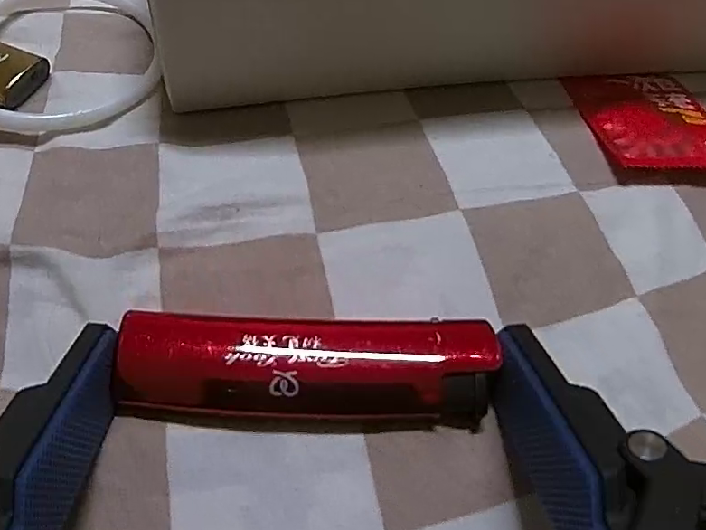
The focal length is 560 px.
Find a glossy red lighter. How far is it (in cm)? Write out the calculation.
Location: (304, 372)
Endpoints: (305, 421), (308, 319)
Size in pixels = √((308 − 305)² + (421 − 319)²) = 102 px
Actual size ≈ 2.0 cm
Distance = focal length × actual size ÷ size in pixels = 560 × 2.0 ÷ 102 = 11.0 cm
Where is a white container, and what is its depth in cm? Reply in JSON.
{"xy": [489, 37], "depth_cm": 16.5}
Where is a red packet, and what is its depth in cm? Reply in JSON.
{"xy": [656, 132], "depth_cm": 16.1}
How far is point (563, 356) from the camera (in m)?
0.114
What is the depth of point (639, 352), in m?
0.113
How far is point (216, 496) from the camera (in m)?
0.092
